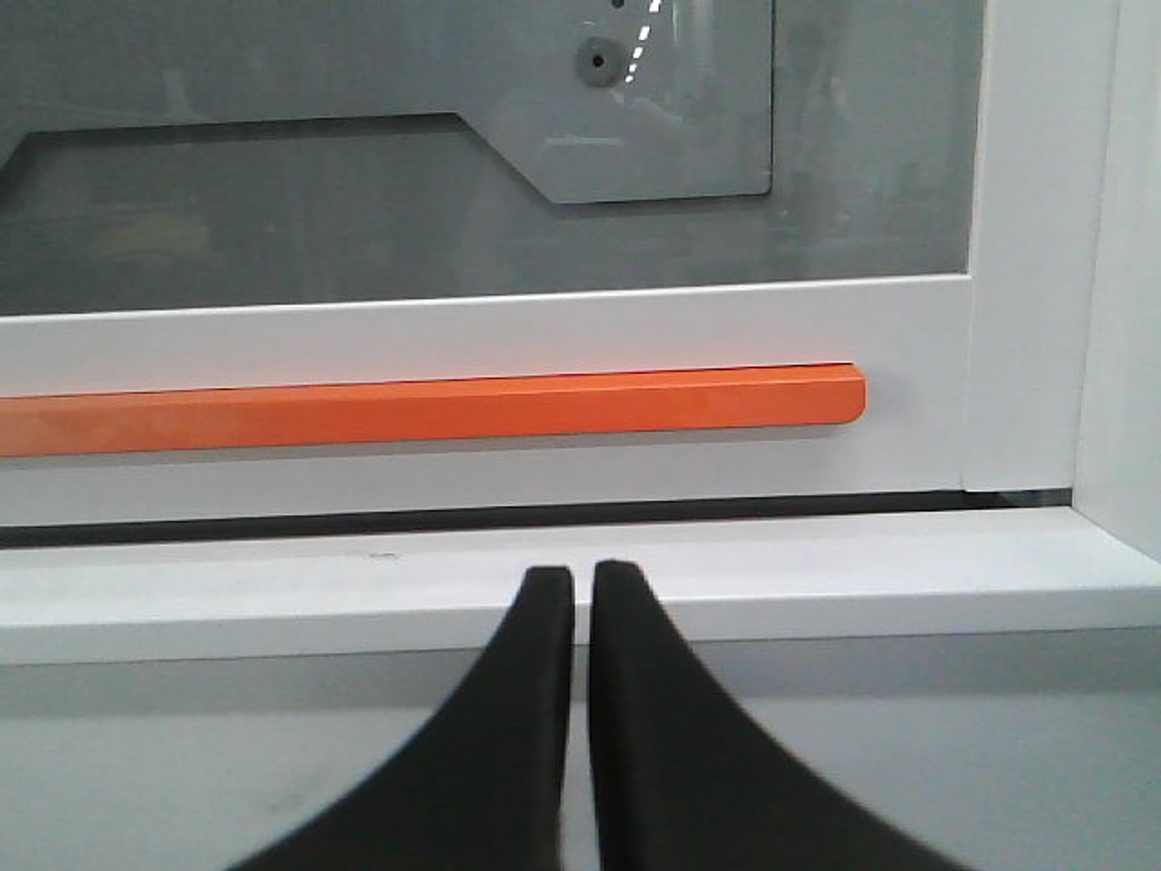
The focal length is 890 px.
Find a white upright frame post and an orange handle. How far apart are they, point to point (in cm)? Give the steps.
White upright frame post: at (1034, 254), depth ~ 40.3 cm
Orange handle: at (427, 411), depth ~ 40.8 cm
Difference across the image ~ 28.1 cm
Depth difference = 40.8 - 40.3 = 0.5 cm
Straight-line distance = sqrt(difference across the image**2 + depth difference**2) = sqrt(28.1**2 + 0.5**2) = 28.1 cm
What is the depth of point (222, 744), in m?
0.407
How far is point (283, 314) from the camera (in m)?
0.416
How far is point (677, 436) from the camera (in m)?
0.427
